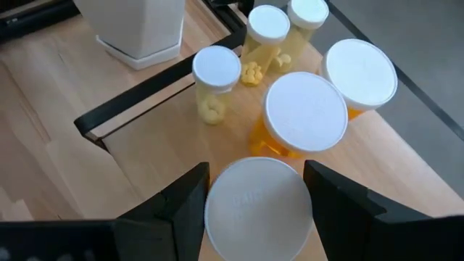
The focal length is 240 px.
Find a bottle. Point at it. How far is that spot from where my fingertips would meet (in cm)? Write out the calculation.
Where the fingertips would meet: pixel (259, 170), depth ≈ 10.9 cm
Bottle: pixel (216, 67), depth ≈ 12.7 cm
Ahead = object depth − fingertip depth = 12.7 − 10.9 = 1.8 cm
Right of the fingertips ≈ -2.1 cm
Down from the fingertips ≈ -5.2 cm
Distance = √(ahead² + right² + down²) = √(1.8² + (-2.1)² + (-5.2)²) = 5.9 cm
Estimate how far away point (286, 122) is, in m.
0.12
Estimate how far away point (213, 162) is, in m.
0.17
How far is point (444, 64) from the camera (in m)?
1.62
